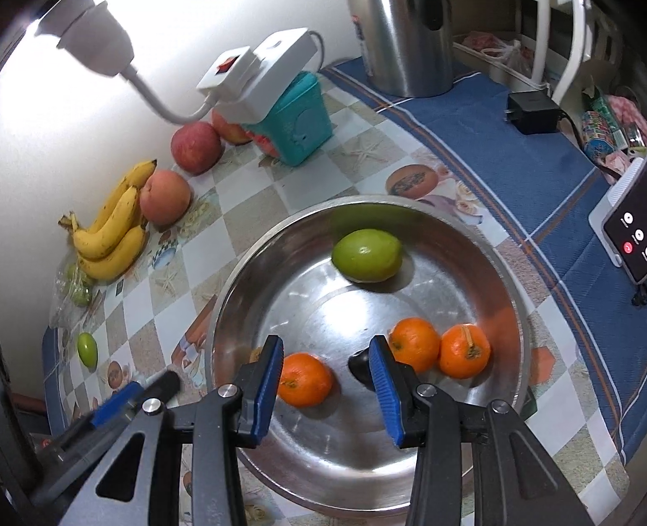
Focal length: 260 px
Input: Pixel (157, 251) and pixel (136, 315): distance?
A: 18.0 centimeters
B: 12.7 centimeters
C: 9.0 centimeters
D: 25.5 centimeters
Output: C
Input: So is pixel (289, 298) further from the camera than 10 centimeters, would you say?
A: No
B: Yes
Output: B
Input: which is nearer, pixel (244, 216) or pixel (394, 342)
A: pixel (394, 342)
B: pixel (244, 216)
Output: A
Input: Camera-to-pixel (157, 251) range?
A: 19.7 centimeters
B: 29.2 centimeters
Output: B
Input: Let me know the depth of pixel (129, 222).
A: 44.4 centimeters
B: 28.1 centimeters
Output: B
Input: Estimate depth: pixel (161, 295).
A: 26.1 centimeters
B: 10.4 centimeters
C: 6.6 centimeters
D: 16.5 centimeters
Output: A
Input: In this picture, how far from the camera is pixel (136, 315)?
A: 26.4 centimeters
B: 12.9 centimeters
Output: A
